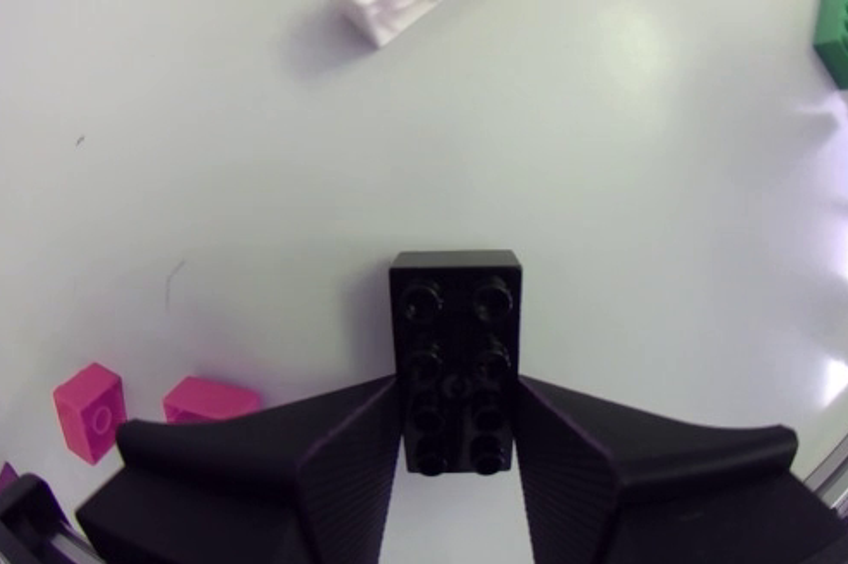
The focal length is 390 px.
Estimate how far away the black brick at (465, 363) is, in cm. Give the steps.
True size ≈ 3.2 cm
Opposite edges: (396, 363), (518, 363)
Apparent size = 518 − 396 = 122 px
Depth = focal length × true size / apparent size = 390 × 3.2 / 122 = 10.2 cm
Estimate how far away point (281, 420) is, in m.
0.060
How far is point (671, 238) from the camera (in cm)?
11.9
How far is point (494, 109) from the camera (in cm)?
10.6
